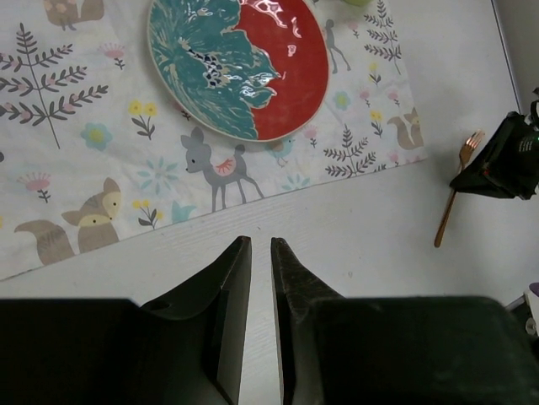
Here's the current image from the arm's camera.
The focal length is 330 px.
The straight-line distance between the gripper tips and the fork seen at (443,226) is 450 millimeters.
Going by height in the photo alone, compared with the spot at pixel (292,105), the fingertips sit lower.
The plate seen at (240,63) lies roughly 295 millimeters from the fingertips.
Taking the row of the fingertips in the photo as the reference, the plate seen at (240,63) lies above it.
